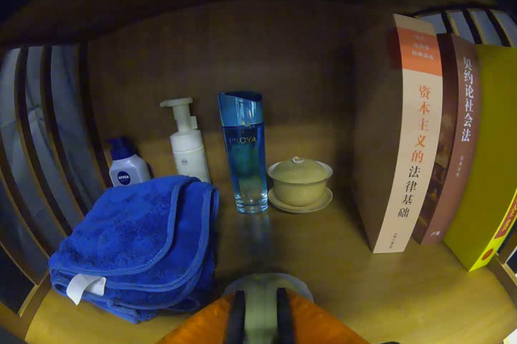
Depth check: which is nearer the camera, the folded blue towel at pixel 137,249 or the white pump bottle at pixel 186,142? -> the folded blue towel
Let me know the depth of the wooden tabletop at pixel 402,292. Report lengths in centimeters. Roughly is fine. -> 18 centimeters
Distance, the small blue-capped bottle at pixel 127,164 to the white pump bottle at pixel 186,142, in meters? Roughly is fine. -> 0.10 meters
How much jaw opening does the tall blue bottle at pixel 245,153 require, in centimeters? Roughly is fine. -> 4 centimeters
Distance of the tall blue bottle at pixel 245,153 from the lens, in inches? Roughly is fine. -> 10 inches
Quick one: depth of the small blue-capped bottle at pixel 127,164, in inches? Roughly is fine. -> 12 inches
